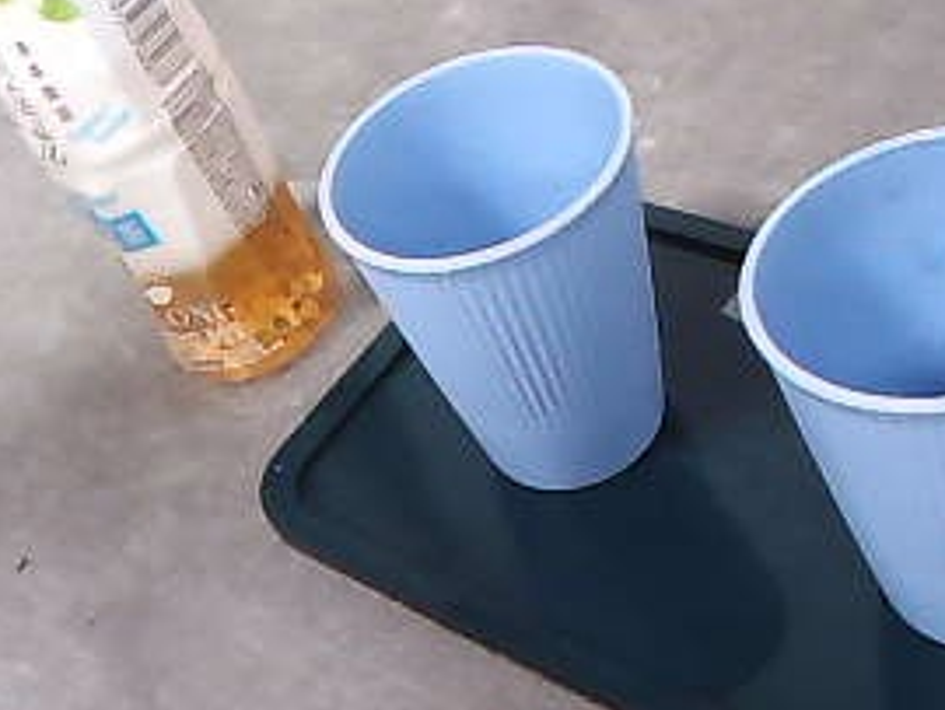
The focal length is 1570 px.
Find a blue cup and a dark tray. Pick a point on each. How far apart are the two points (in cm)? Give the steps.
Blue cup: at (481, 190), depth ≈ 44.2 cm
Dark tray: at (698, 592), depth ≈ 42.1 cm
Gap across the image ≈ 12.5 cm
Depth gap = 44.2 - 42.1 = 2.1 cm
Total distance = √(gap across the image² + depth gap²) = √(12.5² + 2.1²) = 12.7 cm
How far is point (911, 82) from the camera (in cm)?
52.5
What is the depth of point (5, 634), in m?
0.50
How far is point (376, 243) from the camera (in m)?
0.41
